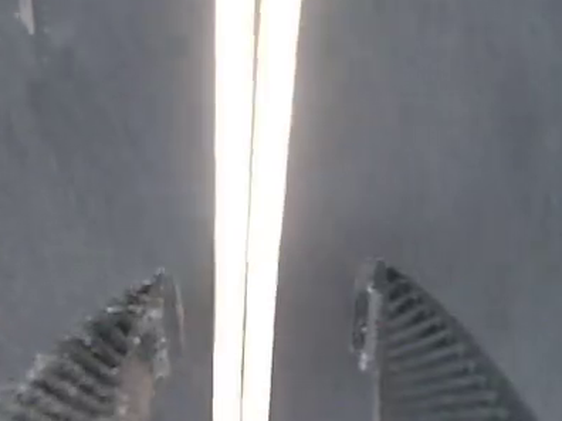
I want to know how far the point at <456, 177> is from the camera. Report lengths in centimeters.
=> Approximately 14.7 cm.
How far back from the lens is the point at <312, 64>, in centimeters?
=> Approximately 12.7 cm.
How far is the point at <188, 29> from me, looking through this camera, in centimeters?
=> Approximately 12.2 cm.
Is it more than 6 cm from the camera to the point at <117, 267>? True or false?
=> True.
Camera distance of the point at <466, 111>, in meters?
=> Approximately 0.140 m.
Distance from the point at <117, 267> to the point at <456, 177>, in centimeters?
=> Approximately 7.9 cm.
